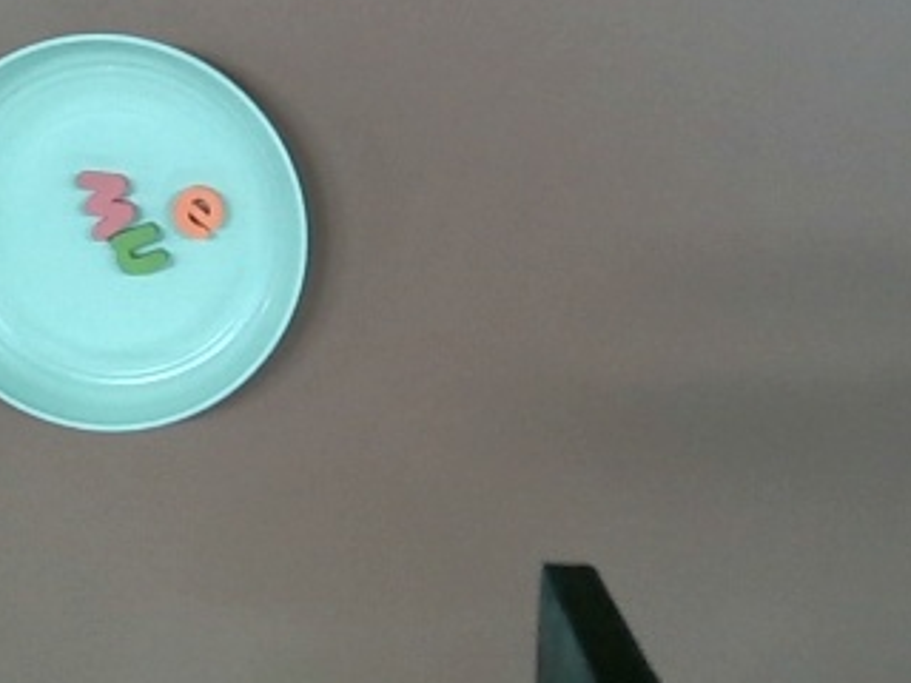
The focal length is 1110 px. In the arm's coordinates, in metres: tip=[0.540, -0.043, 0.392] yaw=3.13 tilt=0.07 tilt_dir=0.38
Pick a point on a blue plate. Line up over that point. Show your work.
Blue plate: at (83, 340)
Going straight down, the gripper lands at: (318, 193)
Offset right in the picture ≈ -0.122 m
Offset up in the picture ≈ -0.074 m
Picture right, in the arm's axes = (cos(yaw), sin(yaw)) = (cos(3.13), sin(3.13)) = (-1.000, 0.012)
Picture up, in the arm's axes = (-sin(yaw), cos(yaw)) = (-0.012, -1.000)
Move = offset right * picture right + offset up * picture up = -0.122 * (-1.000, 0.012) + (-0.074) * (-0.012, -1.000) = (0.123, 0.073) m
Target = tip + move = (0.540, -0.043) + (0.123, 0.073) = (0.663, 0.030) m
Distance to move = sqrt(0.123^2 + 0.073^2) = 0.143 m
Lined up before moving (within 0.02 m)? 0.143 >= 0.02, so no
